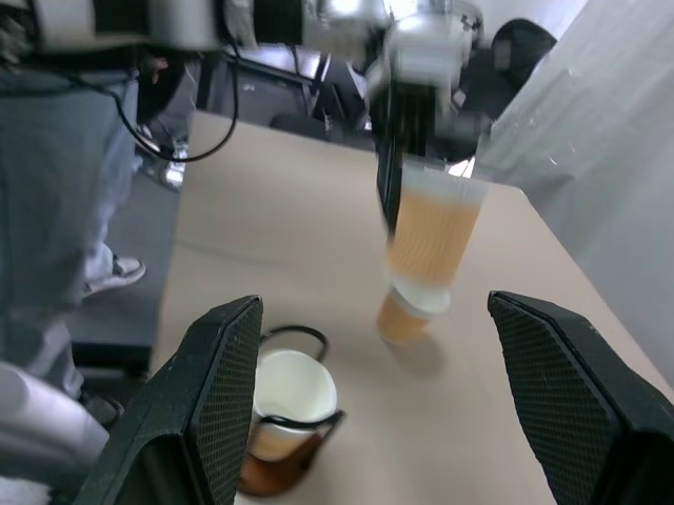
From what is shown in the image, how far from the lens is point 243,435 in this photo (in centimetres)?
8.5

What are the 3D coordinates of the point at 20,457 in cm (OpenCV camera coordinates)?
(-34.1, 22.3, 45.6)

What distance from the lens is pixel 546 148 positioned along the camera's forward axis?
1.029m

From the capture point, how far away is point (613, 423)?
0.061 m

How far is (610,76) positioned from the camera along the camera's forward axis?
2.956 ft

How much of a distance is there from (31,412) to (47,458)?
67 millimetres

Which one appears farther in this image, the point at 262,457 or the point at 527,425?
the point at 262,457

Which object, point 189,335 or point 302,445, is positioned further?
point 302,445

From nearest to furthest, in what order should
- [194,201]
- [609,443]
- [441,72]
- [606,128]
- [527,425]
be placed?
[609,443]
[527,425]
[441,72]
[194,201]
[606,128]

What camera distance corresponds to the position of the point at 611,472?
0.062 m

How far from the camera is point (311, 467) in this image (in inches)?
14.92

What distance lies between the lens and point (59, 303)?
846 millimetres

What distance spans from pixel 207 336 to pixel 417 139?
0.829 feet

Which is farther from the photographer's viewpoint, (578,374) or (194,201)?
(194,201)

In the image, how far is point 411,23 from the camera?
28.1 centimetres

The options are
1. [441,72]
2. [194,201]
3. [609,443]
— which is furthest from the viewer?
[194,201]

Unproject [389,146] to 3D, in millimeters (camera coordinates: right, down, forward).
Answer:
(42, -78, 304)

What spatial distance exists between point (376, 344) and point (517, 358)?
428 mm

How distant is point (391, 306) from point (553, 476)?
0.411 meters

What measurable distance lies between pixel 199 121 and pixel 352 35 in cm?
48.7

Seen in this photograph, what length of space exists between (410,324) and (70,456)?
440 millimetres

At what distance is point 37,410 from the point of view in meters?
0.463

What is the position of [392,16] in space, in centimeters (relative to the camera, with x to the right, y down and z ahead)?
(4.3, -16.8, 29.2)
